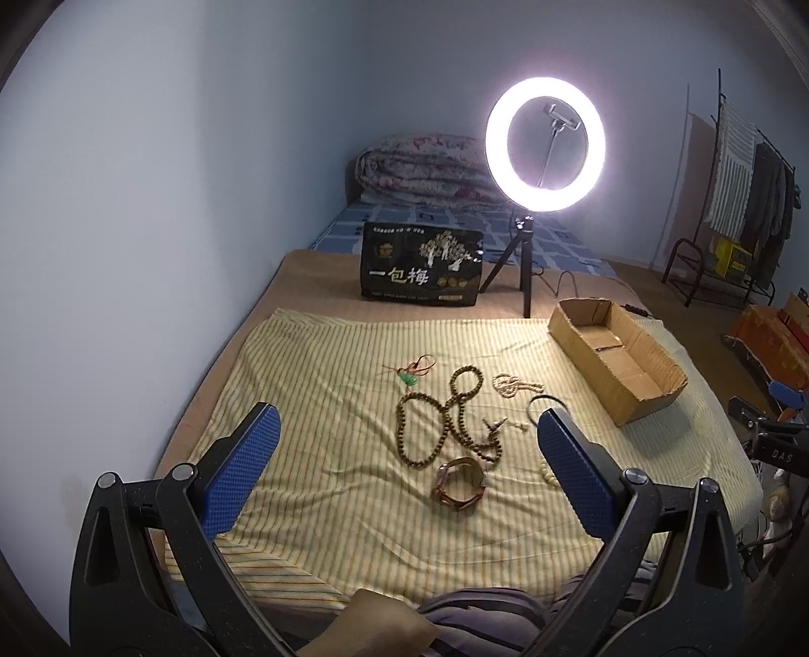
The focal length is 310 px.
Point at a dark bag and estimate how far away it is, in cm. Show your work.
Pixel: (434, 265)
Opposite edges: (361, 258), (481, 269)
Size in the image = √((481 - 361)² + (269 - 258)²) = 121 px
Real size ≈ 23.7 cm
Depth = focal length × real size / size in the image = 310 × 23.7 / 121 = 60.7 cm
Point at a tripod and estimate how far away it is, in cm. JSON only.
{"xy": [524, 224], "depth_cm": 55.8}
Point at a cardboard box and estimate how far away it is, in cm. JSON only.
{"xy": [633, 375], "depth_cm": 45.5}
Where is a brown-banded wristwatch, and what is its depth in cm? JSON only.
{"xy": [479, 477], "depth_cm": 31.9}
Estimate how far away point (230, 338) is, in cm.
51.2
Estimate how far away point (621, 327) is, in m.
0.532
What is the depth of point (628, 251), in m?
1.832
